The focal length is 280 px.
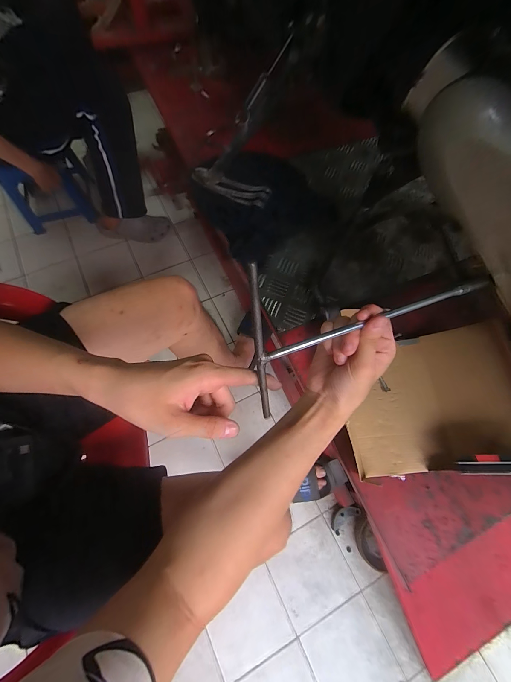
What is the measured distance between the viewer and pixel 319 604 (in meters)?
0.70

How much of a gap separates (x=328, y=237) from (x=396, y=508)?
0.48m

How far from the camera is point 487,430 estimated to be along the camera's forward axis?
1.307ft

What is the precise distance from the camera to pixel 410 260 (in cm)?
55.6

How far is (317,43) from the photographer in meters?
0.32

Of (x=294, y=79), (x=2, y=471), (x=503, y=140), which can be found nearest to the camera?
(x=503, y=140)

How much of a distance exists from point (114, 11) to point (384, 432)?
115.7 centimetres

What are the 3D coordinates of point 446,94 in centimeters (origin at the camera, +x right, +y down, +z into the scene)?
(17.5, -22.5, 25.3)

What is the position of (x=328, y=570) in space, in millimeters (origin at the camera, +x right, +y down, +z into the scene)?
(193, 607, 732)

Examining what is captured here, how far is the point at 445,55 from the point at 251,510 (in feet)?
1.50

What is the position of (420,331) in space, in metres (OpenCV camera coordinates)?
(0.290, -0.017, 0.487)

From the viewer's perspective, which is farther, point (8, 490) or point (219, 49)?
point (219, 49)

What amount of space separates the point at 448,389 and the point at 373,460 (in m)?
0.17

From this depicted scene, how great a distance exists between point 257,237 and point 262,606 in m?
0.89

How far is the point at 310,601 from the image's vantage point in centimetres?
70.1

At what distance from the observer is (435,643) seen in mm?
660

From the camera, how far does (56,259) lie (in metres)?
1.07

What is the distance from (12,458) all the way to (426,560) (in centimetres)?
53.7

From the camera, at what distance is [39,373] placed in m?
0.26

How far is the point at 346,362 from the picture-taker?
27.8 cm

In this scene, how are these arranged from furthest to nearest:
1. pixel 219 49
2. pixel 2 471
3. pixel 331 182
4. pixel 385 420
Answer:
pixel 219 49
pixel 331 182
pixel 385 420
pixel 2 471

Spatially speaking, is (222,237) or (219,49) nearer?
(219,49)

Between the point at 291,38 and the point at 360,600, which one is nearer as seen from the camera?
the point at 291,38
